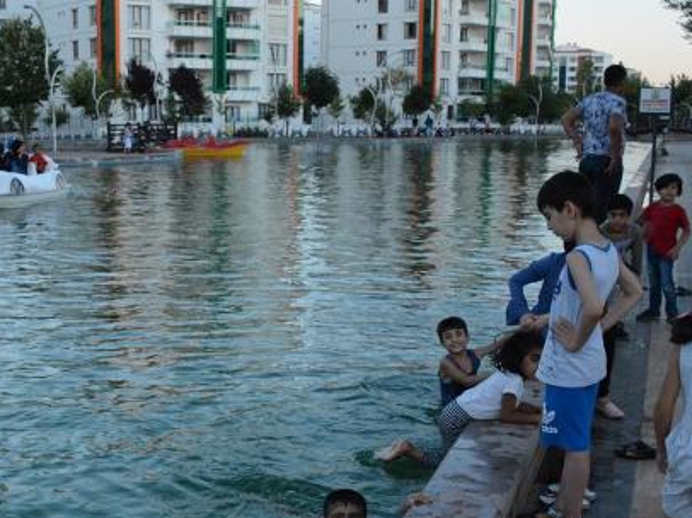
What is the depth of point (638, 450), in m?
7.113
